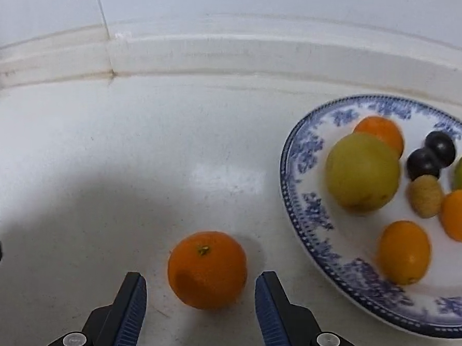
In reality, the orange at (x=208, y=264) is 3.8 centimeters wide.
